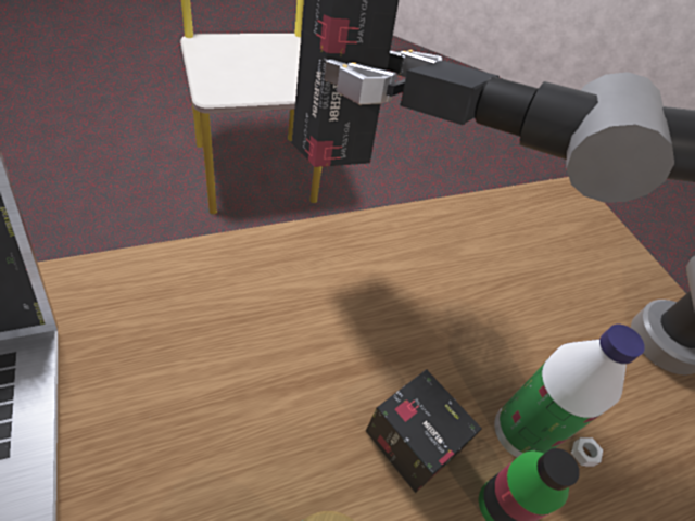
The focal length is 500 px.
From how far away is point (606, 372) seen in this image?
41.5cm

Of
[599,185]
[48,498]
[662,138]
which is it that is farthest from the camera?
[48,498]

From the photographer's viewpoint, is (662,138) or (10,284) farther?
(10,284)

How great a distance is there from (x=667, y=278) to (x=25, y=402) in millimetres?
838

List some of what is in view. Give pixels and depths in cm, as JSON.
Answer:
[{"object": "bottle", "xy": [529, 486], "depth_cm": 42.2}, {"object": "box", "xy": [421, 429], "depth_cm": 47.5}, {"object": "nut", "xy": [591, 447], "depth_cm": 55.1}]

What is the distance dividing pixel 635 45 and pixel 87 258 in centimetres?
262.6

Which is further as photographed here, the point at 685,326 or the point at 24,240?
the point at 685,326

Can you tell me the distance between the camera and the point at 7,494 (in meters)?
0.44

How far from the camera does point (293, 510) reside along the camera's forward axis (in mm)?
474

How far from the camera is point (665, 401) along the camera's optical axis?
2.003ft

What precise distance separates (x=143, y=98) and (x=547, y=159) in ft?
6.06

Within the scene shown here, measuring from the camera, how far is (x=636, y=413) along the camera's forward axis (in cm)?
59.4

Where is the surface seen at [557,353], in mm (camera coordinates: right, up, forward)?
(191, -85, 456)

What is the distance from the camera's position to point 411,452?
0.47 metres

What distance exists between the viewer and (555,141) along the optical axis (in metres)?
0.42

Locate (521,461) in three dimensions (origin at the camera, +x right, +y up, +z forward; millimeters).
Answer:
(153, -176, 439)

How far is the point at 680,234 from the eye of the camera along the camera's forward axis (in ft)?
7.00

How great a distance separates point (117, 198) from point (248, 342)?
57.17 inches
